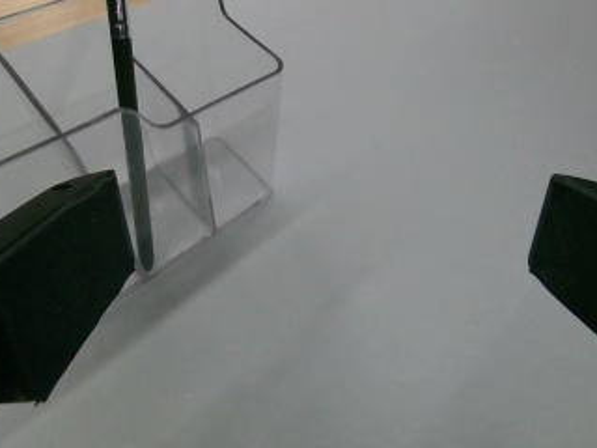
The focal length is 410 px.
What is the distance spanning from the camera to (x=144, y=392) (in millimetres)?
173

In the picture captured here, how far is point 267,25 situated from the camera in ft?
1.041

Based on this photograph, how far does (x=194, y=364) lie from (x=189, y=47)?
0.147 m

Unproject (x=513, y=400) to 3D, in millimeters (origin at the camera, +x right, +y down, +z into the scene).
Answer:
(99, 81, 183)

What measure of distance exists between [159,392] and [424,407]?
116 millimetres

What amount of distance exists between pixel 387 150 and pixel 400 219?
0.172 ft

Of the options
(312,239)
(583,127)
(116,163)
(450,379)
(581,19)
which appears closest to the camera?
(116,163)

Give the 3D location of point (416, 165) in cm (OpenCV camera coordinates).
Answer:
(7.5, -3.7, 25.3)

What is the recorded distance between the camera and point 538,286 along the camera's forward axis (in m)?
0.215

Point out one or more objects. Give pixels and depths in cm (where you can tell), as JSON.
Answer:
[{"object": "clear wall", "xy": [193, 140]}, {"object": "pen", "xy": [129, 140], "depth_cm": 12.8}]

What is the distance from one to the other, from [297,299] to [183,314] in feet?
0.179

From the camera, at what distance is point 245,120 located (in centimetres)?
16.3

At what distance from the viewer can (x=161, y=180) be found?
0.153m

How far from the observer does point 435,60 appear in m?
0.312

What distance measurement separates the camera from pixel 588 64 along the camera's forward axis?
32.6 cm

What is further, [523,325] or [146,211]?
[523,325]

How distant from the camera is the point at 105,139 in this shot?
12.1 centimetres
